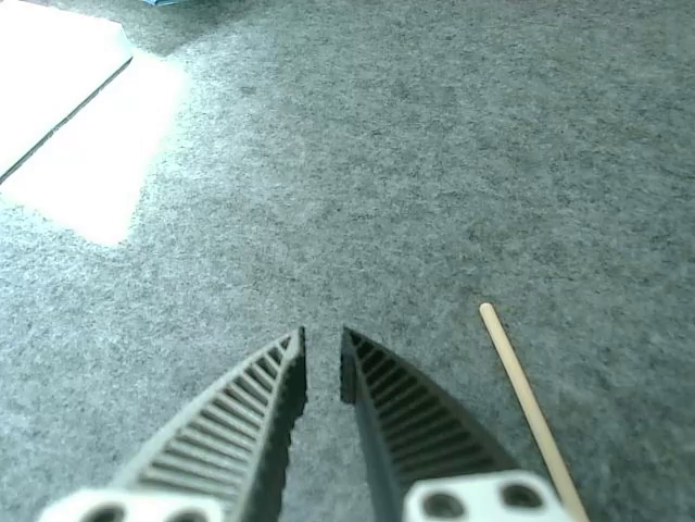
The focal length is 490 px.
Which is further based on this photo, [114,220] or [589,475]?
[114,220]

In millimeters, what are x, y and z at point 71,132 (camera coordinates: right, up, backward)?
(-158, 75, -284)

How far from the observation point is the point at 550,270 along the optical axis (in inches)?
8.55

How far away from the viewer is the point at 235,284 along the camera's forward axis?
221 millimetres

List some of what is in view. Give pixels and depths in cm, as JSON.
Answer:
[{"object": "chopstick", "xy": [527, 404], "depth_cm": 18.3}]

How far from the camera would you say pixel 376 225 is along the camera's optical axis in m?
0.236

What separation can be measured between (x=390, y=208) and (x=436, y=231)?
2.6cm

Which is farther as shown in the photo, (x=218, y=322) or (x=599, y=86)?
(x=599, y=86)

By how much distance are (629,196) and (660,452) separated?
0.123 m

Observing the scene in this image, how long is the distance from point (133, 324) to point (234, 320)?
43 mm

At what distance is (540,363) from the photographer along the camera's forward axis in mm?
193

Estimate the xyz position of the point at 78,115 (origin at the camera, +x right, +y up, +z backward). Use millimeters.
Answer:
(-158, 87, -292)

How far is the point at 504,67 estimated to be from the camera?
0.300 metres

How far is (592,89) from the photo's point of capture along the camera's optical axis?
28.5cm

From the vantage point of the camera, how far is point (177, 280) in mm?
223

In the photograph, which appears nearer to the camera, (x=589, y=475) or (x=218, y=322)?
(x=589, y=475)

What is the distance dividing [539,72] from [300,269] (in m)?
0.194

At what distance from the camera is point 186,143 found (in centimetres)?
27.5
